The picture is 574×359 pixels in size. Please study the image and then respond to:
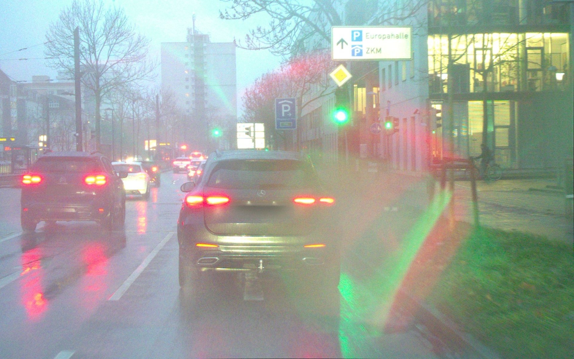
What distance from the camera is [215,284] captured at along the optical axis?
10675 millimetres

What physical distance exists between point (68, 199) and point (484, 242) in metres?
9.02

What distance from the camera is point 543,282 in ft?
33.1

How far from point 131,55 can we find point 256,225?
55.9 meters

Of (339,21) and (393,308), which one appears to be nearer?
(393,308)

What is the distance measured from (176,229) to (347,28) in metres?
15.0

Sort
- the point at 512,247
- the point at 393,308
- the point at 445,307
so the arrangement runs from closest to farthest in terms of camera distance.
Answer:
1. the point at 445,307
2. the point at 393,308
3. the point at 512,247

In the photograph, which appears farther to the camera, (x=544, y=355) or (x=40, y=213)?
(x=40, y=213)

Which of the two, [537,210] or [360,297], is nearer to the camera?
[360,297]

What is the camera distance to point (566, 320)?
26.2 ft

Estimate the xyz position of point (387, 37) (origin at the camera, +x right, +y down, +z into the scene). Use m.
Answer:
(2.49, -3.33, 24.92)

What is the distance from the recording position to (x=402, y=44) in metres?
24.9

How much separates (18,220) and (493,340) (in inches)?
537

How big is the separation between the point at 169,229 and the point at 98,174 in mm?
9776

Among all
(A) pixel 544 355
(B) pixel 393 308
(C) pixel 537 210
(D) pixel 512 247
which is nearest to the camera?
(A) pixel 544 355

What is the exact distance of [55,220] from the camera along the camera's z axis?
20117 millimetres

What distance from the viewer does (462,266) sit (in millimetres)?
11838

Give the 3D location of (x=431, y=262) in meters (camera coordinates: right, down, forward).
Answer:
(1.77, 1.04, 12.36)

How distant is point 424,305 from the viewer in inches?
396

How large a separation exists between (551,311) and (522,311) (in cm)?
23

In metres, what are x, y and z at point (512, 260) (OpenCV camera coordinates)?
(2.68, 0.99, 12.07)

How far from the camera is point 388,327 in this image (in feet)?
34.9

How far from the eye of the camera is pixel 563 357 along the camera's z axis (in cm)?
672
